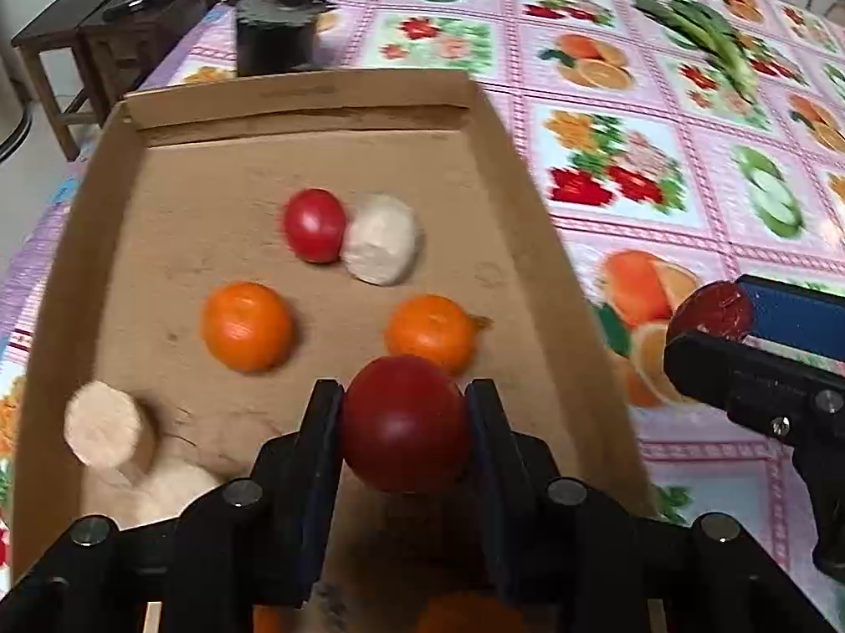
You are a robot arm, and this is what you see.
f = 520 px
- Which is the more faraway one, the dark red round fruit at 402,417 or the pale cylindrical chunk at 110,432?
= pale cylindrical chunk
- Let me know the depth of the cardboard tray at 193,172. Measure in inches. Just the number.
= 10.4
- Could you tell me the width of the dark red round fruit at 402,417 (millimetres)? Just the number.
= 27
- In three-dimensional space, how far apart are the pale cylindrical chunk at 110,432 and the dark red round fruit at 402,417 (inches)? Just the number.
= 4.6
